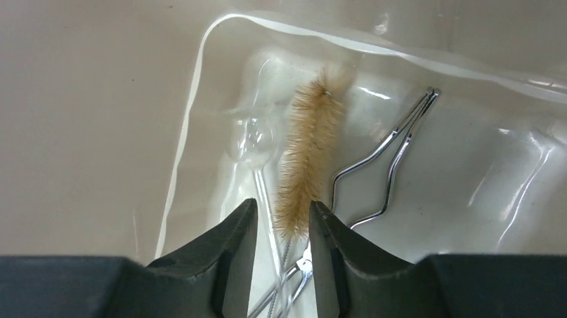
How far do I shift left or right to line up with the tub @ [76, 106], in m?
left by 0.164 m

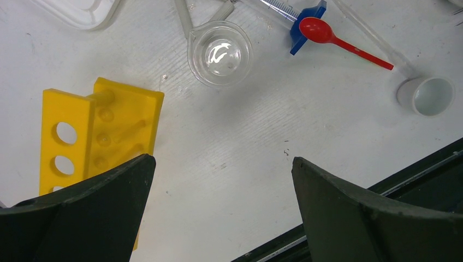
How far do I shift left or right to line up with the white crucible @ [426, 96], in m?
right by 0.231 m

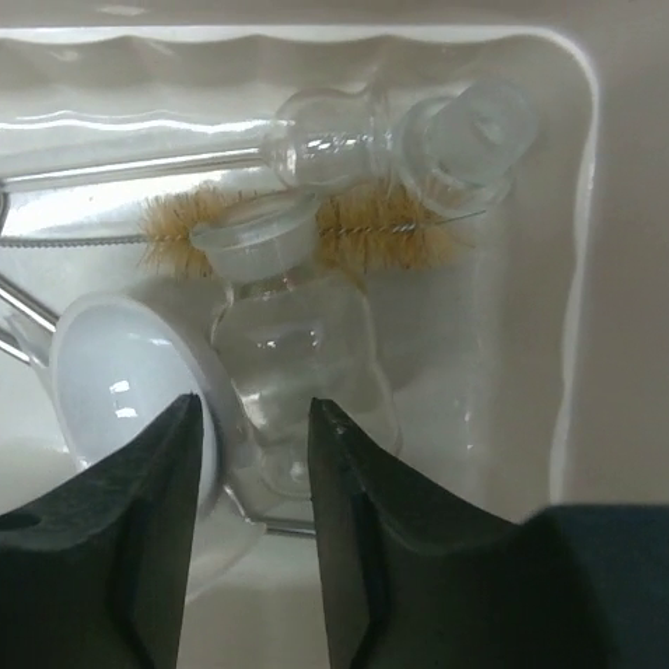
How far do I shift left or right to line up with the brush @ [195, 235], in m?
left by 0.016 m

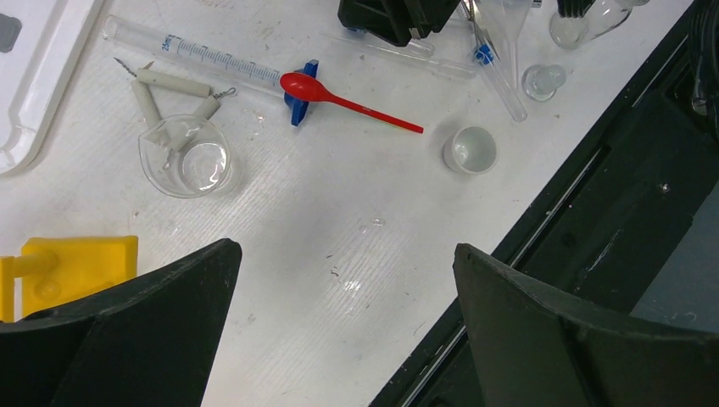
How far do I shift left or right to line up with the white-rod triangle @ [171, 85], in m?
left by 0.152 m

